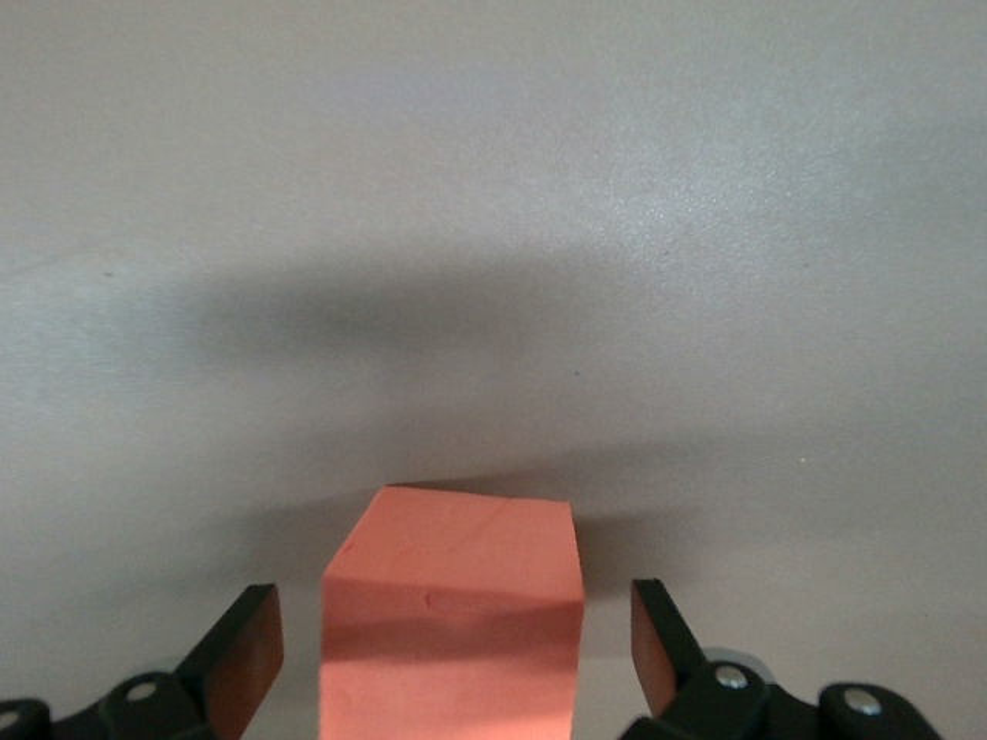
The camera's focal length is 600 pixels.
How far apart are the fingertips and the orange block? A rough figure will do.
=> 0.03 metres
